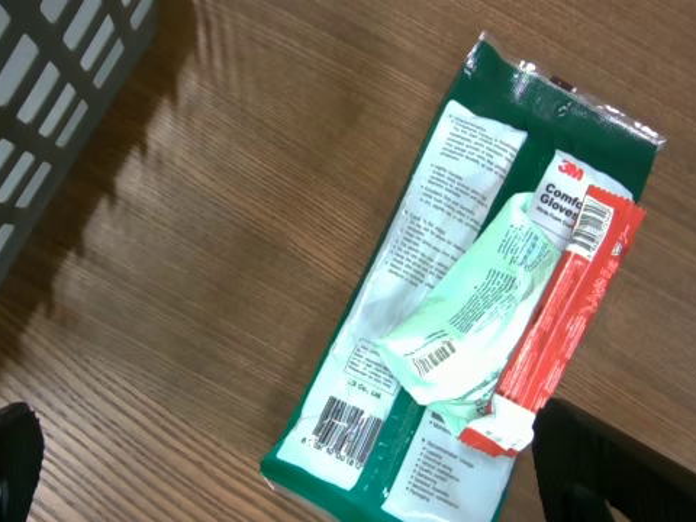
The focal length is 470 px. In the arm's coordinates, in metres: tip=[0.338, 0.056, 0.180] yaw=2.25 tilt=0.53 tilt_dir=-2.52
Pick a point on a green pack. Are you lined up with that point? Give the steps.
Green pack: at (369, 457)
Where the gripper would land: (276, 341)
Offset right in the picture ≈ 0.054 m
Offset up in the picture ≈ -0.065 m
Picture right, in the arm's axes = (cos(yaw), sin(yaw)) = (cos(2.25), sin(2.25)) = (-0.628, 0.778)
Picture up, in the arm's axes = (-sin(yaw), cos(yaw)) = (-0.778, -0.628)
Move = offset right × picture right + offset up × picture up = 0.054 × (-0.628, 0.778) + (-0.065) × (-0.778, -0.628) = (0.017, 0.083) m
New position = tip + move = (0.338, 0.056) + (0.017, 0.083) = (0.355, 0.139) m
Distance to move = √(0.017² + 0.083²) = 0.085 m
Lined up (within 0.02 m)? 0.085 ≥ 0.02, so no
